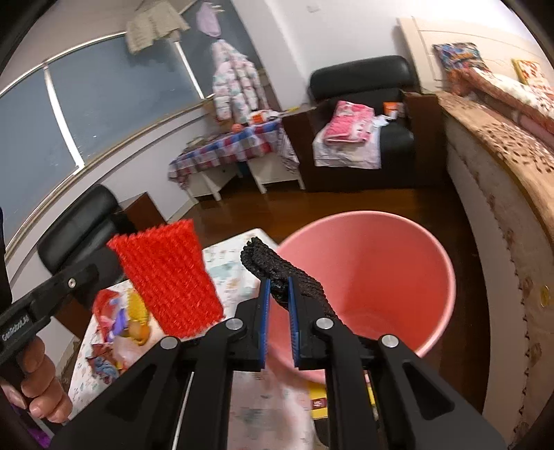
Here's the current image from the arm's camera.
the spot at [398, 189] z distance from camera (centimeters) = 110.3
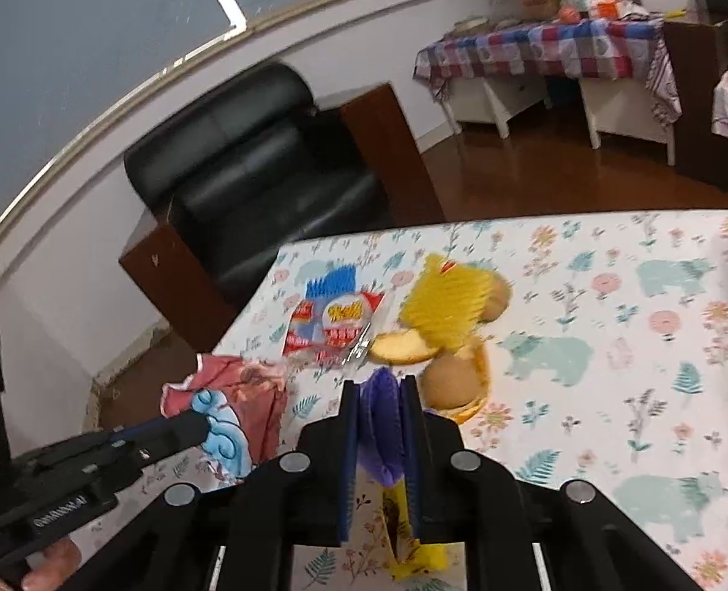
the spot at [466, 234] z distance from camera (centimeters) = 34.8
